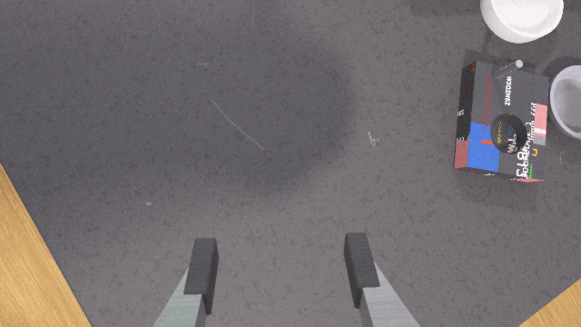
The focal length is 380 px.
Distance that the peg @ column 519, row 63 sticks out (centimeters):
2.1
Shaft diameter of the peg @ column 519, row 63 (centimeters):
0.4
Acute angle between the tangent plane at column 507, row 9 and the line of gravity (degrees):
90
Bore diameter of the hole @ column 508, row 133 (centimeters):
2.6
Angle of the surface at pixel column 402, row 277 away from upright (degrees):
90
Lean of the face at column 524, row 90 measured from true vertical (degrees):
90
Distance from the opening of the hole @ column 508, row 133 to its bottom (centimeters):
1.0
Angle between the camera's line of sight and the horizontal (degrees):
79
